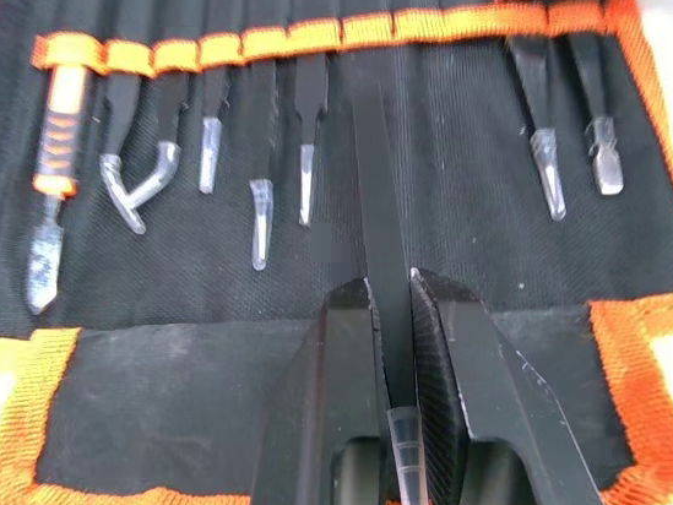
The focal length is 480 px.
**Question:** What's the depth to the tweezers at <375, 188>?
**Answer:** Close to 11.5 centimeters.

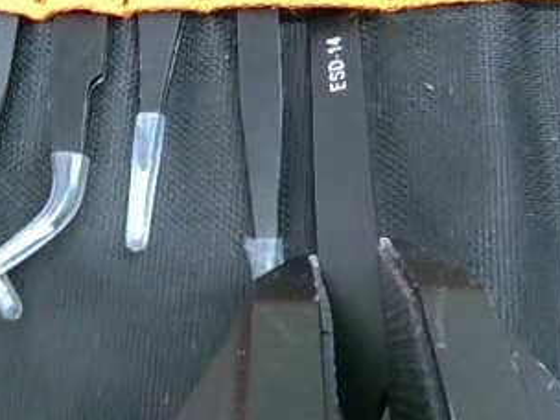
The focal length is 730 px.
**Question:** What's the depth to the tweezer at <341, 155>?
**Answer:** Close to 11.1 centimeters.

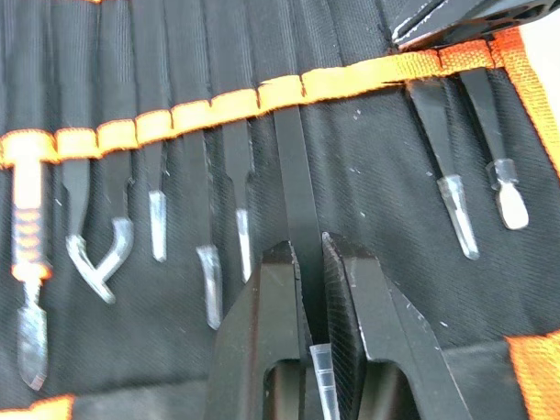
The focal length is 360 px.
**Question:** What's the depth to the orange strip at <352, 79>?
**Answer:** Close to 12.5 centimeters.

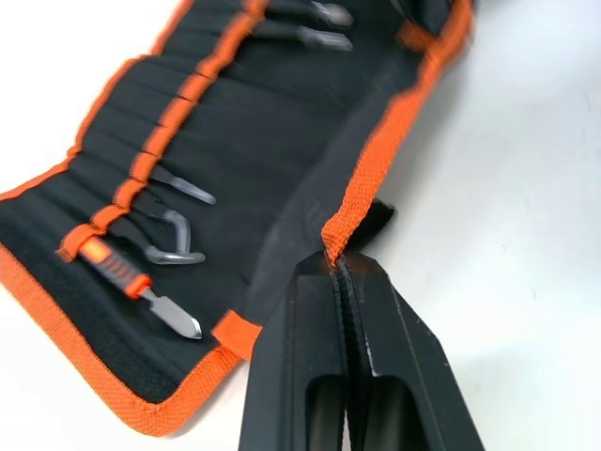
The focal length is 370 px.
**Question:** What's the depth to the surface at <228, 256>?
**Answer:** Close to 14.5 centimeters.

